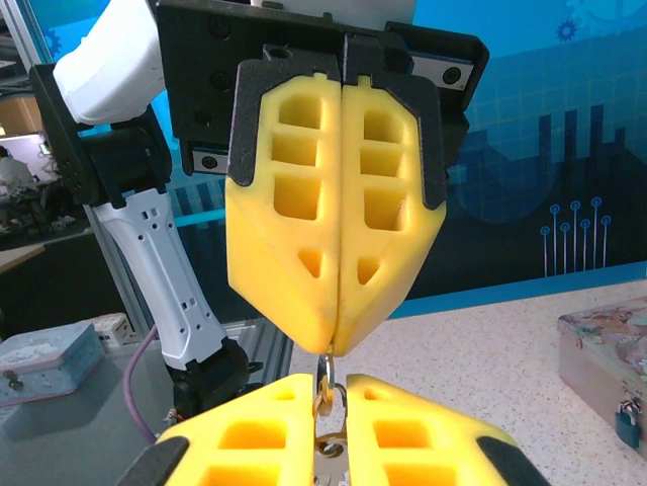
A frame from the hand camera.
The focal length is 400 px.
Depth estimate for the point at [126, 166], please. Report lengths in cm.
Approx. 38.5 centimeters.
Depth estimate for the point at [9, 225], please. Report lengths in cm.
Approx. 293.0 centimeters.
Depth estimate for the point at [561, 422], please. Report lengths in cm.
Approx. 45.1 centimeters.
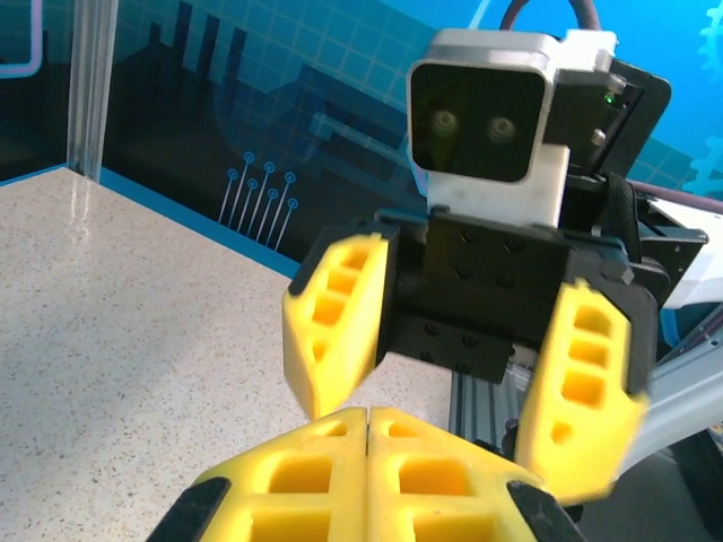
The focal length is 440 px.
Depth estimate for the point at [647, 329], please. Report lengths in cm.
Approx. 12.3 centimeters.
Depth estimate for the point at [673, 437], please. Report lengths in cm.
Approx. 37.3 centimeters.
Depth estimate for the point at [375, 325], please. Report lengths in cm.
Approx. 16.2 centimeters.
